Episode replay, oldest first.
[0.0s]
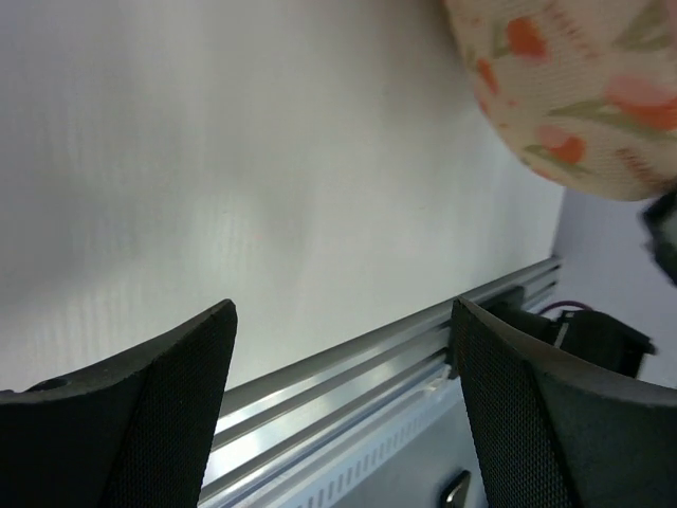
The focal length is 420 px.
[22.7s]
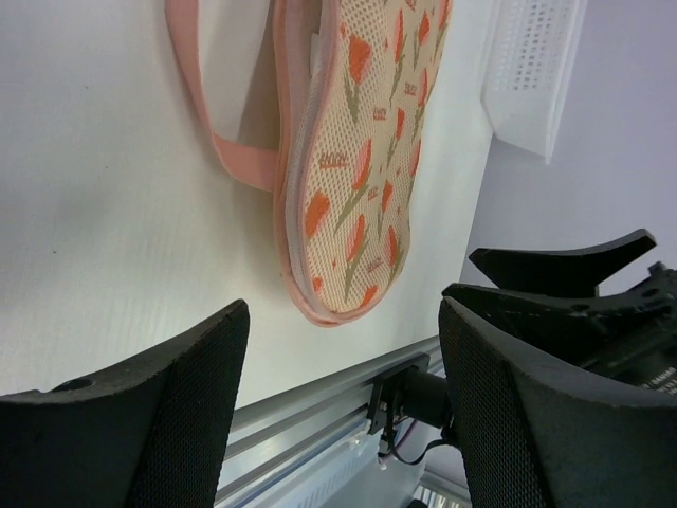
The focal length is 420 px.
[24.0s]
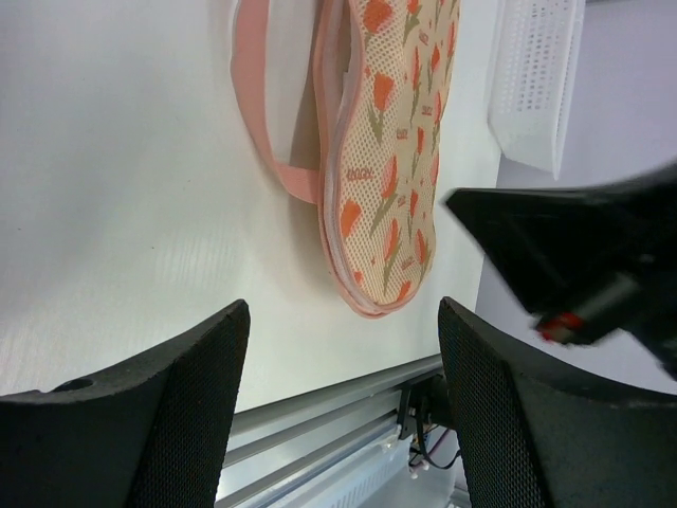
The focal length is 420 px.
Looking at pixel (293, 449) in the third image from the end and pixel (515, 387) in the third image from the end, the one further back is pixel (293, 449) in the third image from the end.
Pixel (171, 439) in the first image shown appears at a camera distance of 9.5 cm.
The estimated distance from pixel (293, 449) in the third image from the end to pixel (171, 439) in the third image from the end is 19.7 cm.
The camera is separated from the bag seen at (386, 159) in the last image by 25.7 cm.
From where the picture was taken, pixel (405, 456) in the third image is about 53.5 cm away.
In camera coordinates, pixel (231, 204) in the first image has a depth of 19.4 cm.
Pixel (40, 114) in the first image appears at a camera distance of 13.2 cm.
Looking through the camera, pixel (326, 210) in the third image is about 23.9 cm away.
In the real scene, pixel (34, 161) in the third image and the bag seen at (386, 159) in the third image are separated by 17.9 cm, point to point.
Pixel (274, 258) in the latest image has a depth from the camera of 26.2 cm.
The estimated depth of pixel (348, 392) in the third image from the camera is 37.8 cm.
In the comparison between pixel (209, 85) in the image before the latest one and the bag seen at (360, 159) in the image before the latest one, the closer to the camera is pixel (209, 85) in the image before the latest one.
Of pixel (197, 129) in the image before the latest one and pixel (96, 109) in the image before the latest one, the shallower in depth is pixel (96, 109) in the image before the latest one.
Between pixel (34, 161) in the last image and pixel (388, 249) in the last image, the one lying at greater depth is pixel (388, 249) in the last image.
